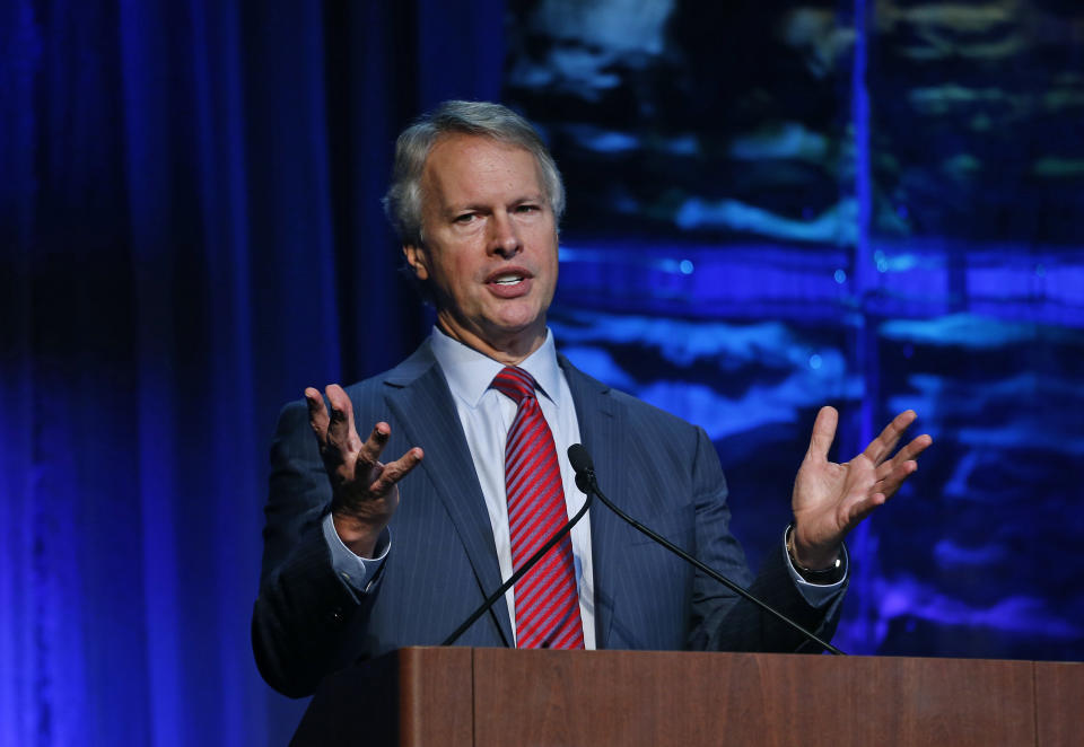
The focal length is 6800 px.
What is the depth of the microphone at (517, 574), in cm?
603.8
